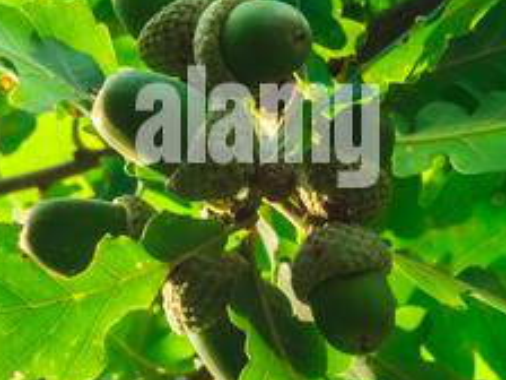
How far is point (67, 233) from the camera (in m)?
0.47
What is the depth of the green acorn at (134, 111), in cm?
44.1
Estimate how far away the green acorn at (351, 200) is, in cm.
46.5
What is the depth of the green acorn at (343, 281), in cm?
45.3
